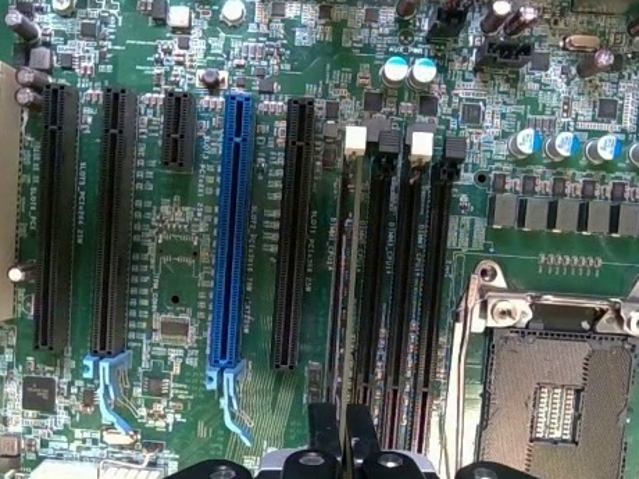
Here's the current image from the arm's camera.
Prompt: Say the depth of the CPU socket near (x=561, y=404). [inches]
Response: Approximately 7.5 in

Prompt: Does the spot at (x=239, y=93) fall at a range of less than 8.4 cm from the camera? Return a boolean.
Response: False

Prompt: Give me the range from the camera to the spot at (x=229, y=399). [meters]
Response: Approximately 0.178 m

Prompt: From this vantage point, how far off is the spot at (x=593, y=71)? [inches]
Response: Approximately 7.3 in

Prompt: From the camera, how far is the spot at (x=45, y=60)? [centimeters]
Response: Approximately 18.5 cm

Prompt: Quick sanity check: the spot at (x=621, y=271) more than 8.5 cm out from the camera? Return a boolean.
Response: True

